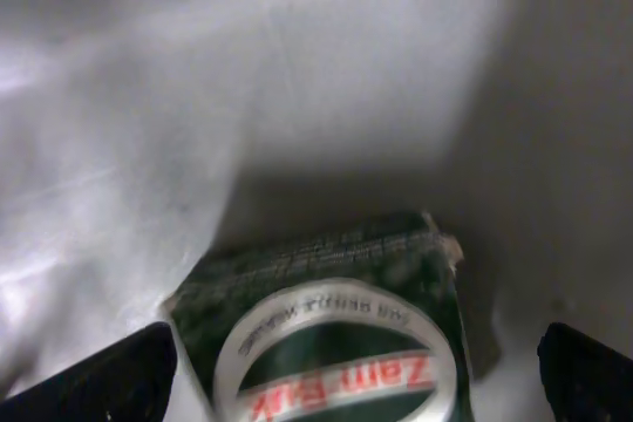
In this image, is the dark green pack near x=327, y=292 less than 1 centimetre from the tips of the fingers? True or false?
false
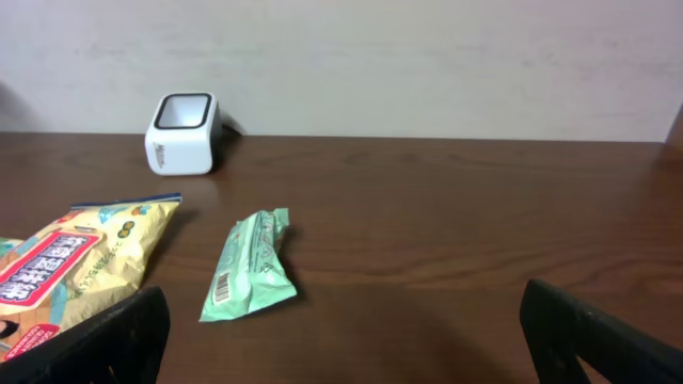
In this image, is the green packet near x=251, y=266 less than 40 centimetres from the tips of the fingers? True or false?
true
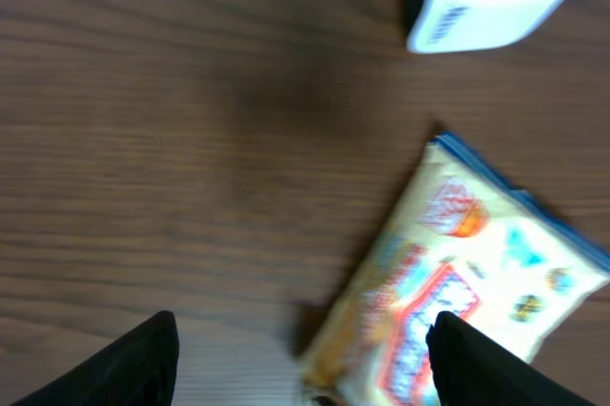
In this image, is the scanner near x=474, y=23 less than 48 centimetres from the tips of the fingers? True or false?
true
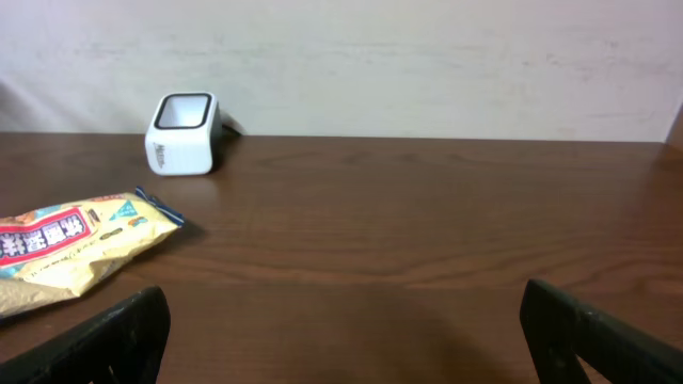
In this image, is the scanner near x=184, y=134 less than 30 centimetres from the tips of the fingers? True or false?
false
